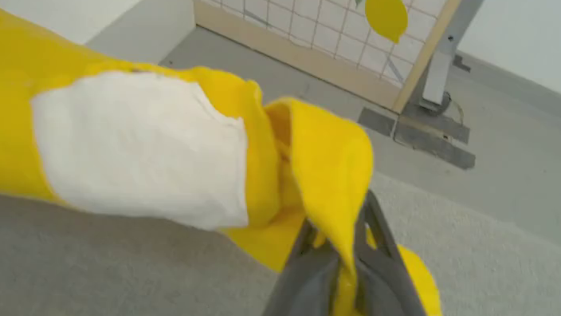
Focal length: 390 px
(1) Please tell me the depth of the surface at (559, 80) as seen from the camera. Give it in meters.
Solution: About 0.774 meters.
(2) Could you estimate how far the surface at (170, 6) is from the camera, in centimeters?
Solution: About 75.5 centimeters.
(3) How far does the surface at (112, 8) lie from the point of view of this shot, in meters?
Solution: About 0.651 meters.
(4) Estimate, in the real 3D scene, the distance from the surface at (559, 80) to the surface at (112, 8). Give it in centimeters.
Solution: About 87.0 centimeters.
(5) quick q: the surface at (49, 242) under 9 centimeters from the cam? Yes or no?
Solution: No.
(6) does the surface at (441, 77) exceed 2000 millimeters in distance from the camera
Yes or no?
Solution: No.
